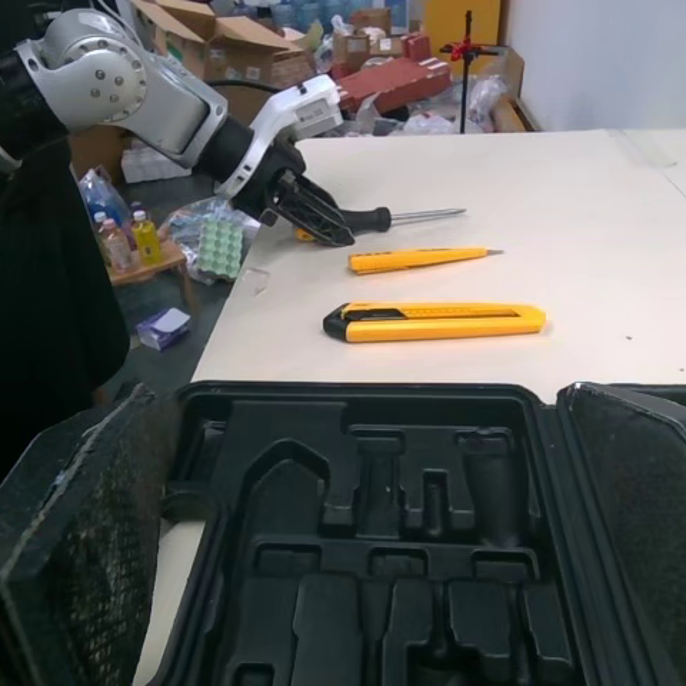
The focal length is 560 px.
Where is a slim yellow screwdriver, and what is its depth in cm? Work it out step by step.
Pixel: (366, 263)
Edges: (349, 265), (485, 248)
Apparent span = √((485 - 349)² + (265 - 248)²) = 137 px
True span ≈ 10.4 cm
Distance from the camera = focal length · true span / apparent span = 560 · 10.4 / 137 = 42.5 cm
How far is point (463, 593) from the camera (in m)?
0.21
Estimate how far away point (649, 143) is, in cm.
60.8
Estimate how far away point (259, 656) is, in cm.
19.4
